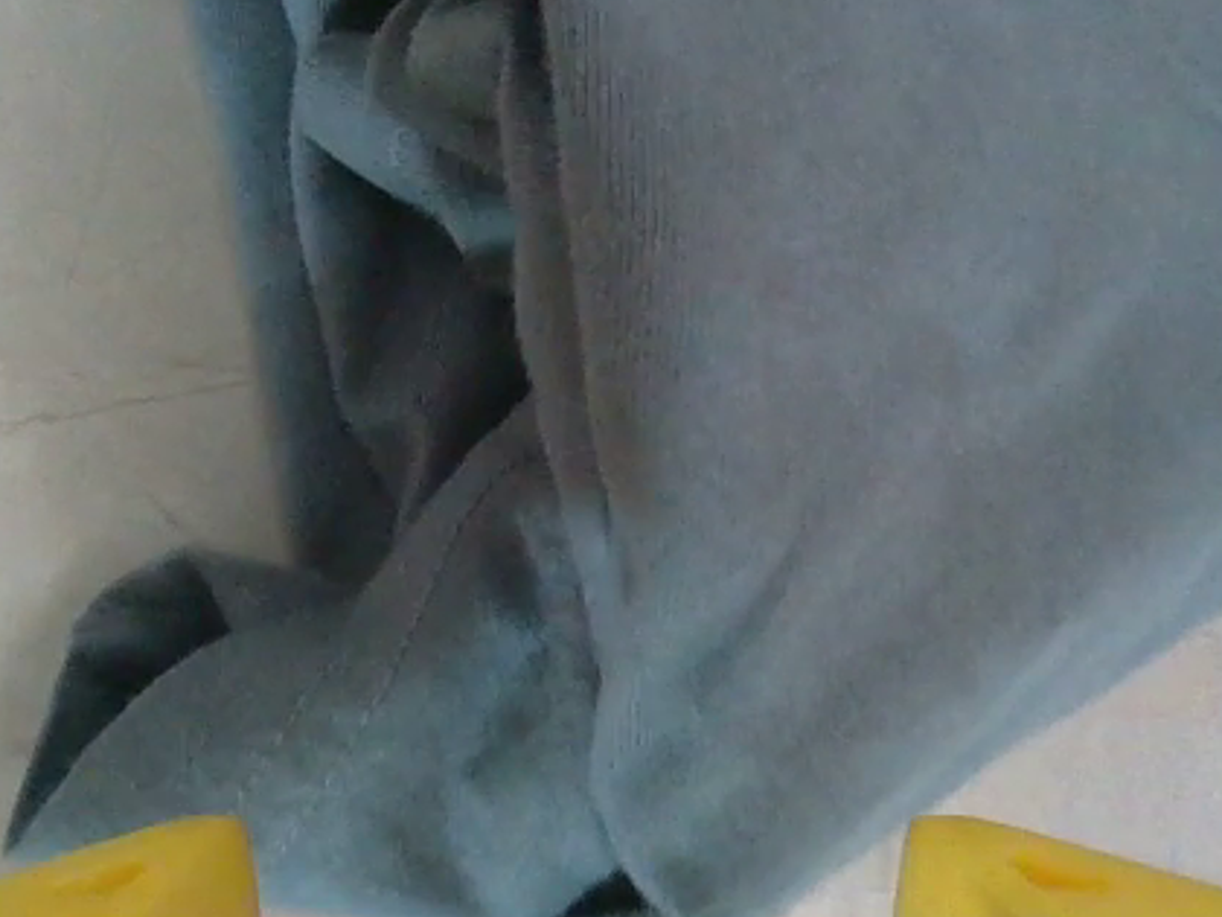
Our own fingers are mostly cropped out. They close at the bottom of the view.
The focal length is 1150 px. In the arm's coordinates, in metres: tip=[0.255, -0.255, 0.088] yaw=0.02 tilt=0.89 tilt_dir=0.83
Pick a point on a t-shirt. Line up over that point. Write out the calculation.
T-shirt: at (819, 327)
Where the gripper would land: (446, 844)
Error right in the picture ≈ 0.015 m
Error up in the picture ≈ 0.045 m
Picture right, in the arm's axes = (cos(yaw), sin(yaw)) = (cos(0.02), sin(0.02)) = (1.000, 0.020)
Picture up, in the arm's axes = (-sin(yaw), cos(yaw)) = (-0.020, 1.000)
Move = error right × picture right + error up × picture up = 0.015 × (1.000, 0.020) + 0.045 × (-0.020, 1.000) = (0.014, 0.045) m
Target = tip + move = (0.255, -0.255) + (0.014, 0.045) = (0.269, -0.210) m
Length of the move = √(0.014² + 0.045²) = 0.047 m
Already lined up (within 0.02 m)? 0.047 ≥ 0.02, so no
